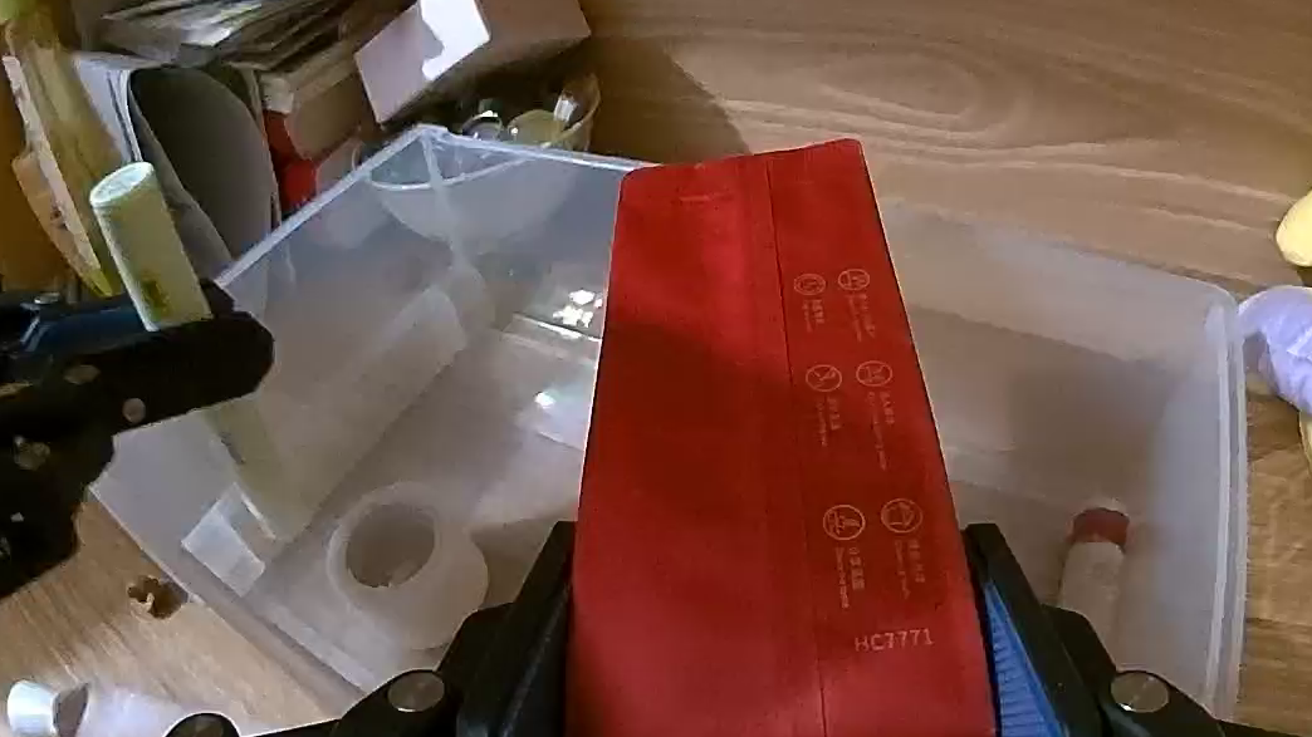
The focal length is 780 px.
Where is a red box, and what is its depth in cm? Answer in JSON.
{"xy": [773, 643], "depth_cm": 9.3}
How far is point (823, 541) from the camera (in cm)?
10.3
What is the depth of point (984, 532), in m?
0.107
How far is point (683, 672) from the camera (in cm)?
9.0
